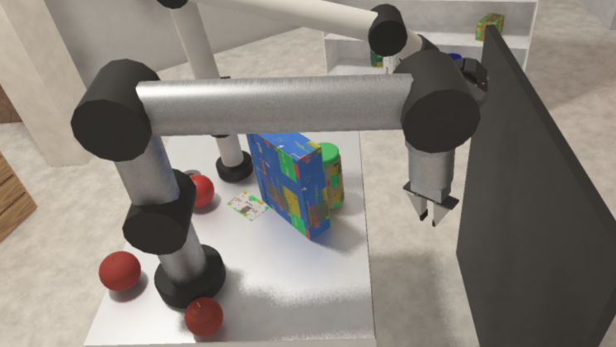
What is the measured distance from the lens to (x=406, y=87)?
624mm

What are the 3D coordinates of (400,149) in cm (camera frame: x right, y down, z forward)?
(42.2, -10.7, 219.7)

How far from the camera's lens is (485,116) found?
122.4 centimetres

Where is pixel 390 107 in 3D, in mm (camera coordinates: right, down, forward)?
(107, -85, 624)

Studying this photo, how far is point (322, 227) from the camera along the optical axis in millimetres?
953

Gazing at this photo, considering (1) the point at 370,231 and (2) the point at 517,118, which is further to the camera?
(1) the point at 370,231

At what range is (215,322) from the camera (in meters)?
0.783

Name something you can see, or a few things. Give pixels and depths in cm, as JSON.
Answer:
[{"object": "box", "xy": [292, 179], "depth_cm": 86.9}, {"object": "card", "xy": [248, 206], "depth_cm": 104.4}]

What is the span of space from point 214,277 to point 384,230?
1079 millimetres

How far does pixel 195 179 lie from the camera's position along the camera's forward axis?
3.374ft

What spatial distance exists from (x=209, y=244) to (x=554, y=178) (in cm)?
65.4

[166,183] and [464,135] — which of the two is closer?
[464,135]

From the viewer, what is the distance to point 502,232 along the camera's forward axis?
1137mm

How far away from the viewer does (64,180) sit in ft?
7.622

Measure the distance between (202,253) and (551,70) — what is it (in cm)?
234.6

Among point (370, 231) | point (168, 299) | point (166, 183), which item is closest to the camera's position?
point (166, 183)

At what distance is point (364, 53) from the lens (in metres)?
2.464

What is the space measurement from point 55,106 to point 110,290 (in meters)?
1.585
